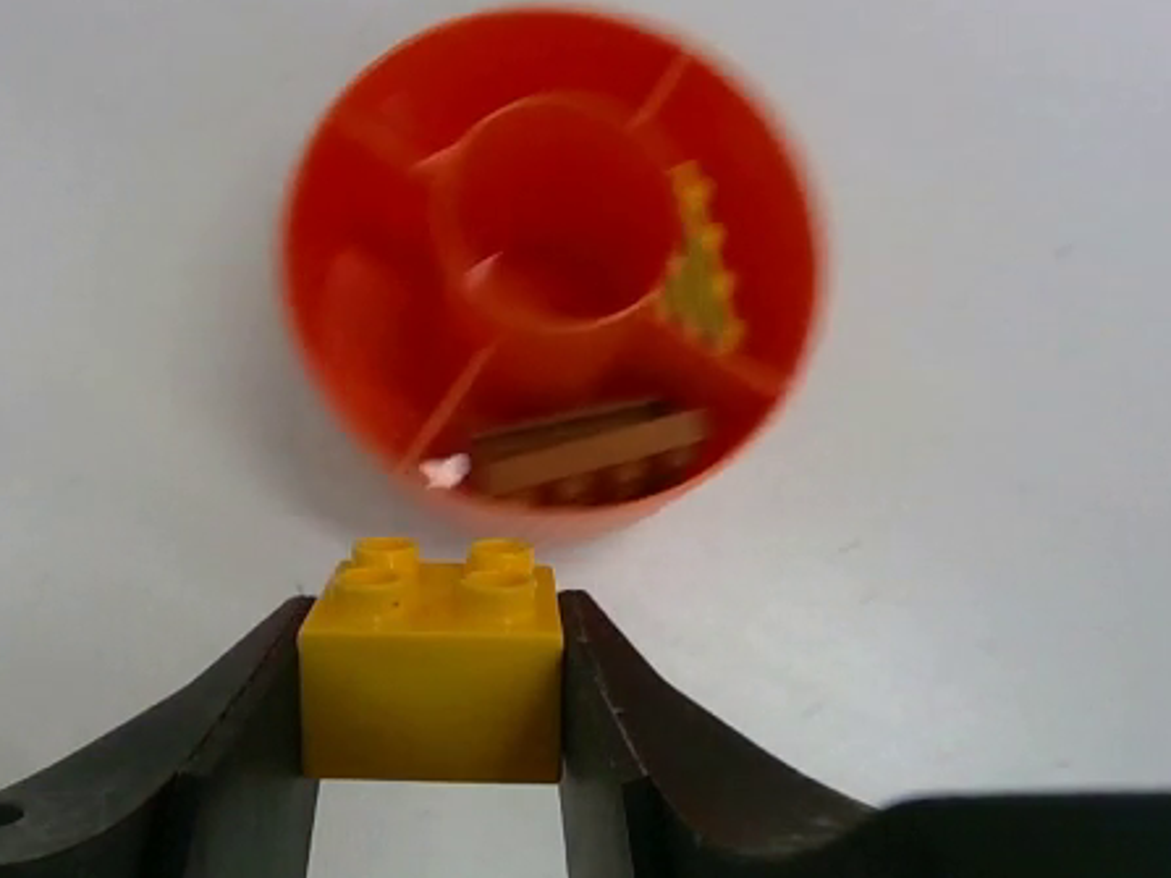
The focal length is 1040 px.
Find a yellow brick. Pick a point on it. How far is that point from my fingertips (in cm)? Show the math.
Where the fingertips would meet: pixel (440, 616), depth ~ 14.9 cm
Yellow brick: pixel (428, 659), depth ~ 12.3 cm
Ahead = object depth - fingertip depth = 12.3 - 14.9 = -2.6 cm
Right of the fingertips ~ -0.1 cm
Down from the fingertips ~ 0.2 cm
Distance = sqrt(ahead**2 + right**2 + down**2) = sqrt((-2.6)**2 + (-0.1)**2 + 0.2**2) = 2.6 cm
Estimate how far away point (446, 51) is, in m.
0.30
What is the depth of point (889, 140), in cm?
39.2
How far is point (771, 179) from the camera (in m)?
0.29
